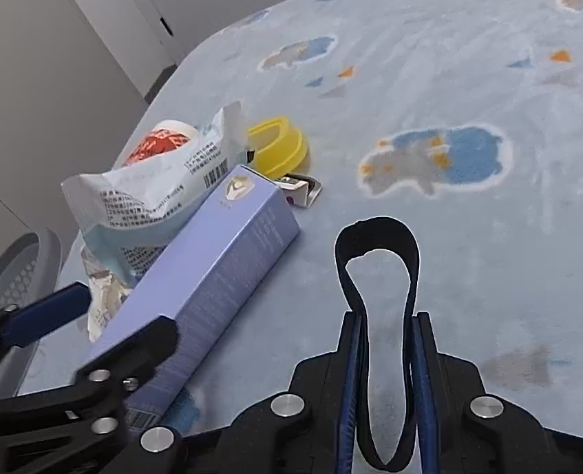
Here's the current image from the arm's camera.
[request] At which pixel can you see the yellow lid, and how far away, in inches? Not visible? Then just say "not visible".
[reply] (277, 142), 10.2 inches
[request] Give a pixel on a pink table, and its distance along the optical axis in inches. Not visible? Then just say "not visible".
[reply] not visible
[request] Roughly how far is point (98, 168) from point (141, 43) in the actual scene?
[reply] About 49.5 inches
